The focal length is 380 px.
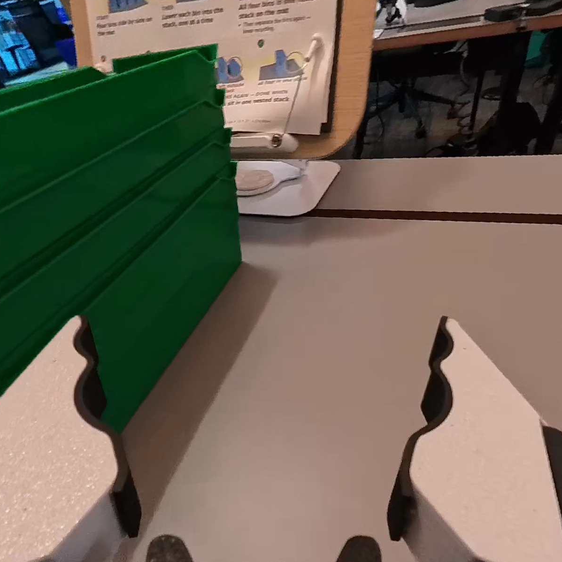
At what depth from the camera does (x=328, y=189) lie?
540mm

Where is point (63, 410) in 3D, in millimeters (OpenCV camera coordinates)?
(-48, 29, 78)

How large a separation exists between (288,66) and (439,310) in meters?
0.27

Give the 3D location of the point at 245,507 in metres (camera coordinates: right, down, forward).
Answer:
(-0.021, 0.136, 0.205)

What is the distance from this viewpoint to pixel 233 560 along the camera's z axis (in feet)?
0.60

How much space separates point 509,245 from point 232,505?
348 millimetres

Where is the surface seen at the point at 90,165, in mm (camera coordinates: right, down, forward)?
(-102, -59, 210)

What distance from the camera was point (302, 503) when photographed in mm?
205

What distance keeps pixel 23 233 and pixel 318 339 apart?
21.7 centimetres

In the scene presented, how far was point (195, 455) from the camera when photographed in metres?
0.24

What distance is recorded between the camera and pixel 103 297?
0.735 feet

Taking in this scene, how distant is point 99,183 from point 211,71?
150 millimetres

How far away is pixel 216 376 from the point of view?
0.29 m

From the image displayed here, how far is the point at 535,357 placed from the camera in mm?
272

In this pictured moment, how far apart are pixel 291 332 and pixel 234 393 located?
0.252ft

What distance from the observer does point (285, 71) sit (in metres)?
0.40

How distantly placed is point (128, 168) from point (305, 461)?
0.21 m

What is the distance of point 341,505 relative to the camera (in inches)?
7.92
